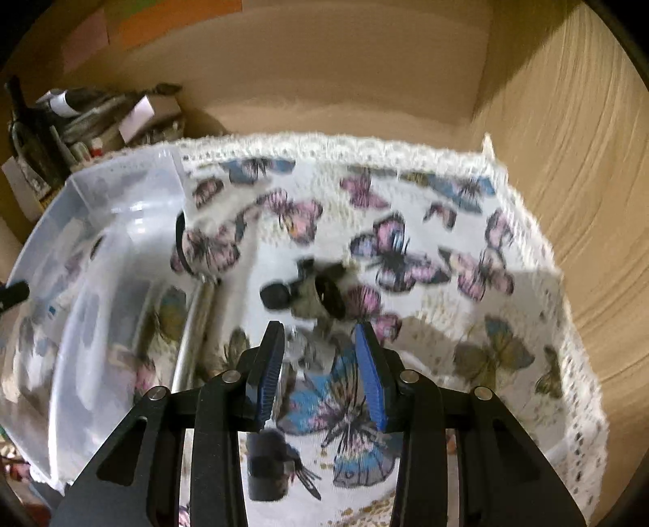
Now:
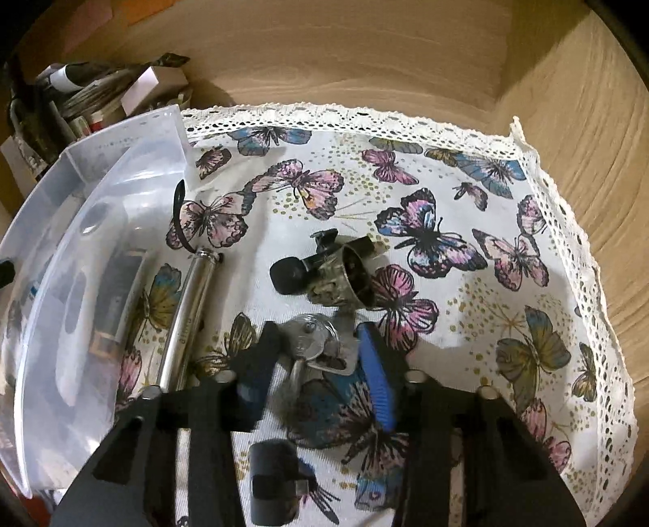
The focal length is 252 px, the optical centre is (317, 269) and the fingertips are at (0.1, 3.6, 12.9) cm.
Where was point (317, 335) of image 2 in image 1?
[298, 343]
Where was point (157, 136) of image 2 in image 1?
[157, 168]
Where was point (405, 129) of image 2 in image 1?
[381, 154]
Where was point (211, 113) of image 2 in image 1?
[204, 144]
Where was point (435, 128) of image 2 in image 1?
[410, 150]
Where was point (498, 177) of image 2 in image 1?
[469, 195]
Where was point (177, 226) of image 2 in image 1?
[180, 253]
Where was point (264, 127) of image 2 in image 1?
[252, 159]
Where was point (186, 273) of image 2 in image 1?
[190, 295]
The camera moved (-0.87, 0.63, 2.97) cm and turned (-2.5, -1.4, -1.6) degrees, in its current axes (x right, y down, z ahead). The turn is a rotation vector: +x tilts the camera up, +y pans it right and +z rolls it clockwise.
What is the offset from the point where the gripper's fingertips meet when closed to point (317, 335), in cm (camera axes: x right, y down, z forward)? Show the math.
In image 1: (298, 343)
Lens distortion: small
Without the rotation = (298, 343) rotated by (2.5, 1.4, 1.6) degrees = (302, 331)
Shift in x = 302 − 317 = -15 px
Pixels from centre = 302 − 317 = -15 px
Depth = (focal length × move right − pixels from centre × move ahead) ÷ shift = (252 × (-0.87) − (-15) × 2.97) ÷ (-15) = (-219.24 − (-44.55)) ÷ (-15) = -174.69 ÷ (-15) = 11.6 cm
Right of the camera = (x − centre x) × depth ÷ focal length = (317 − 317) × 11.6 ÷ 252 = 0.0 cm
Down from the camera = (y − centre y) × depth ÷ focal length = (335 − 269) × 11.6 ÷ 252 = 3.0 cm
From the fingertips = (right, down, depth) − fingertips = (0.0, 3.0, 11.6) − (0.1, 3.6, 12.9) = (-0.1, -0.6, -1.3) cm
If I closed now, would that point be between the fingertips? yes
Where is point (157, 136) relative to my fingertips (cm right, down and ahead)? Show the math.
In image 1: (157, 168)
Lens distortion: too large to triangulate
Depth by eye ≈ 14.7 cm
Right of the camera ≈ -12.5 cm
Down from the camera ≈ -10.5 cm
From the fingertips = (right, down, depth) − fingertips = (-12.5, -10.5, 14.7) − (0.1, 3.6, 12.9) = (-12.6, -14.1, 1.8) cm
If I closed now, would that point be between the fingertips? no
